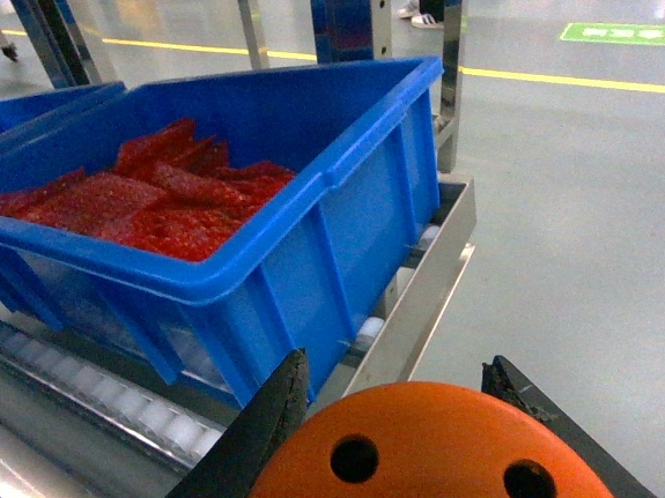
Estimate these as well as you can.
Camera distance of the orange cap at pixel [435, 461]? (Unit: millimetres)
The estimated depth of the orange cap at pixel [435, 461] from the camera is 61 mm.
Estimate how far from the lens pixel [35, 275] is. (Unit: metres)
The camera sees pixel [35, 275] at a depth of 0.433 m.
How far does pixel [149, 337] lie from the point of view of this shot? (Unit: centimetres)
Along the camera's viewing axis, pixel [149, 337] is 36.2 cm out.
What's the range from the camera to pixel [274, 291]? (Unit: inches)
Pixel [274, 291] is at a depth of 11.5 in.
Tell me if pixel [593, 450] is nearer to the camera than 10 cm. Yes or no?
yes
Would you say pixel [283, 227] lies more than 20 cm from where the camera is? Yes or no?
yes
